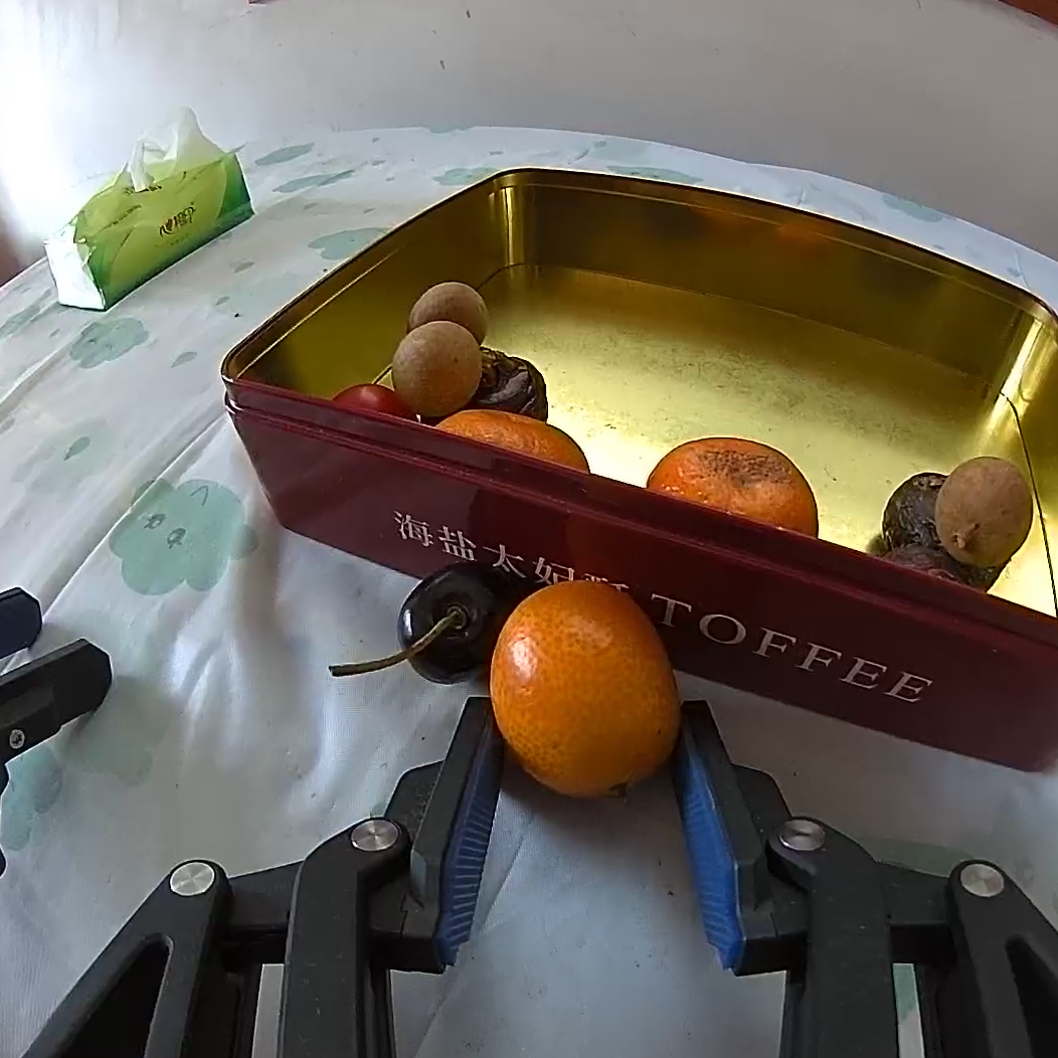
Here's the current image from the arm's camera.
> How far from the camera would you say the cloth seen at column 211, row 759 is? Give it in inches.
5 inches
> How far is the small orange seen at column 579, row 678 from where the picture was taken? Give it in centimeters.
10 centimeters
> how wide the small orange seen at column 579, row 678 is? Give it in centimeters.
3 centimeters
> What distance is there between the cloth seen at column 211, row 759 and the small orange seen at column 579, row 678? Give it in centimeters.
9 centimeters
